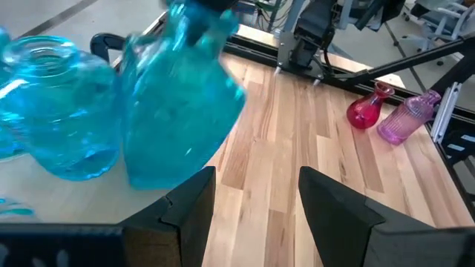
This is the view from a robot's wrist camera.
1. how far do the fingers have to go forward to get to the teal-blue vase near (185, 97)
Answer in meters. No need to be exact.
0.03 m
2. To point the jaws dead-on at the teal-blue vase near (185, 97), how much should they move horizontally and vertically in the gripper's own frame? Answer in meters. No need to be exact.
0.04 m left / 0.03 m up
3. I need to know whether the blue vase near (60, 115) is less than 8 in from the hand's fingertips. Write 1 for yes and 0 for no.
1
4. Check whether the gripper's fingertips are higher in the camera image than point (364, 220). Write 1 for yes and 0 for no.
1
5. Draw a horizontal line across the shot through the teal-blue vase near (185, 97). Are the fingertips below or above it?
below
